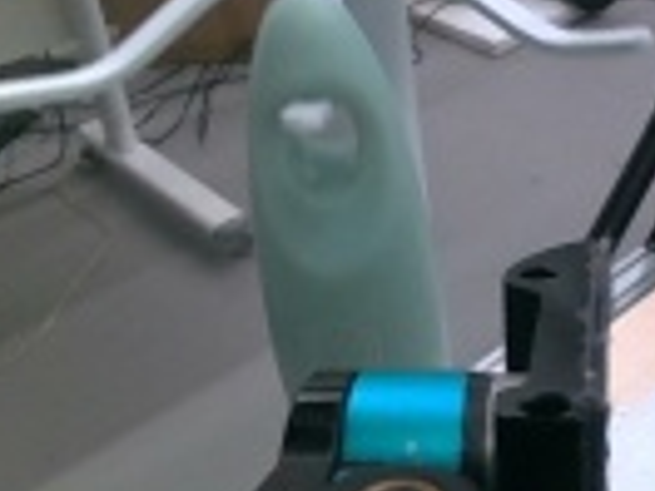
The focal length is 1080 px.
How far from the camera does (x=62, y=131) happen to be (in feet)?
7.630

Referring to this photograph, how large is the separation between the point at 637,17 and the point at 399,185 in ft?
8.025

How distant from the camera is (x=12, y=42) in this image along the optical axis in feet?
6.566

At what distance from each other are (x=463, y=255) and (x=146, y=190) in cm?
59.6

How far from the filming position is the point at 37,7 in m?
1.999

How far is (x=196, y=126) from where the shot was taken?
2.304 metres

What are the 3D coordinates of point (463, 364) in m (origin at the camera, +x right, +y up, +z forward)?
(0.205, -0.178, 1.610)

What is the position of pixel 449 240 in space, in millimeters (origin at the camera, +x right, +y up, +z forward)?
(212, 8, 1863)

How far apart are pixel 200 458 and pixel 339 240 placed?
4.580 feet

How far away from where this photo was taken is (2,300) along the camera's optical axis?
6.288 feet

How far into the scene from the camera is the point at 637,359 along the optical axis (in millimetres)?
675

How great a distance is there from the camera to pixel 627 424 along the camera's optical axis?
62.7 centimetres

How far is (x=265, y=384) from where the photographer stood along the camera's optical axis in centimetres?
164.2

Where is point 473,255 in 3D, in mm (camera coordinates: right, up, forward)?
(248, -17, 1817)

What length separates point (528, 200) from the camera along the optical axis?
6.334ft
